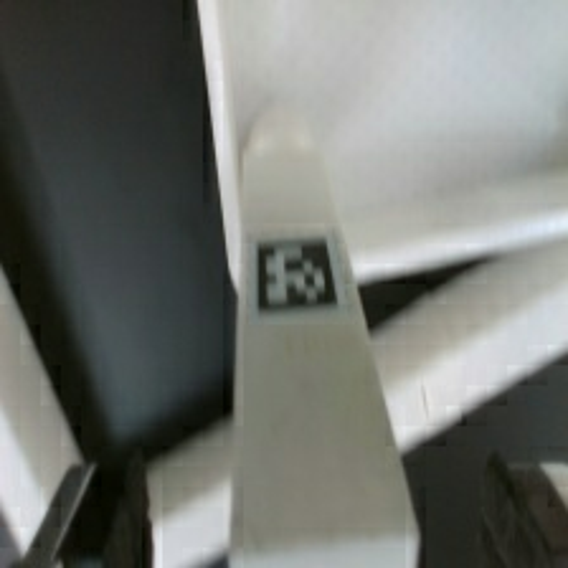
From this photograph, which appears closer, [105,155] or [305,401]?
[305,401]

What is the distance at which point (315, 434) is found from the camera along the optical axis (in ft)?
0.25

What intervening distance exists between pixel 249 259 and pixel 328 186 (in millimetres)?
38

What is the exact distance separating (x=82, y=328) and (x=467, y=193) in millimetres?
200

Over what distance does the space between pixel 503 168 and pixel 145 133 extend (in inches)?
6.73

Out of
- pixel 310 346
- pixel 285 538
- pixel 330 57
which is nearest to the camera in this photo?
pixel 285 538

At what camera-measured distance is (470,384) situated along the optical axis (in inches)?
7.58

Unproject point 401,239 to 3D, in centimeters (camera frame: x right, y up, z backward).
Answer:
(5.1, 1.0, -18.0)

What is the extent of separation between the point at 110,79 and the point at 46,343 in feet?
0.30

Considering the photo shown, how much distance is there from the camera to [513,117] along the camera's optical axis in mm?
189

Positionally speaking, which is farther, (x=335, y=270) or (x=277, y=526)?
(x=335, y=270)

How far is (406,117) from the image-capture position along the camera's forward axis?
0.615ft

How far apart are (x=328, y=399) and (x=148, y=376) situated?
165mm

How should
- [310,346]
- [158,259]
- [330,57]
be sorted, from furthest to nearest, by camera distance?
[158,259] > [330,57] > [310,346]

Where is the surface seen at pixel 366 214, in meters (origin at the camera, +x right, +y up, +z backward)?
(0.039, 0.018, -0.198)

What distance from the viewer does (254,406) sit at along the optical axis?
8.0 cm

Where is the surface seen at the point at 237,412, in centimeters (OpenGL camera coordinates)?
(-1.0, -1.5, -8.0)

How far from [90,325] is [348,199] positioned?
0.14 meters

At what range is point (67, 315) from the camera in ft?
0.69

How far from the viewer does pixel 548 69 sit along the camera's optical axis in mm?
184

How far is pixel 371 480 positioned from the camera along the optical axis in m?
0.07

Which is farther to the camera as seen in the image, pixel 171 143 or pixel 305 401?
pixel 171 143

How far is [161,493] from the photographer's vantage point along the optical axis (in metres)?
0.22
